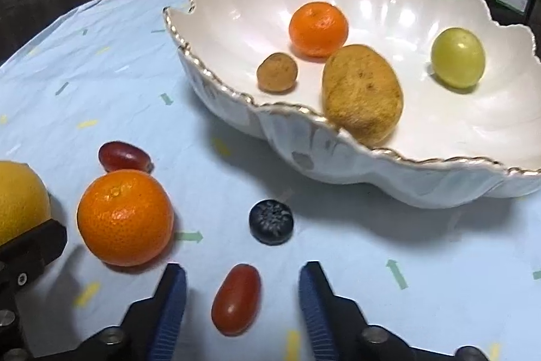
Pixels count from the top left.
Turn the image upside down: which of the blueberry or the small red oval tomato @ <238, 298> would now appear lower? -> the blueberry
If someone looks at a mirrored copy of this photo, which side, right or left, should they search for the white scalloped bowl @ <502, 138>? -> left
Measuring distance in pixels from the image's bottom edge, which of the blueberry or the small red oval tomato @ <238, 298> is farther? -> the blueberry
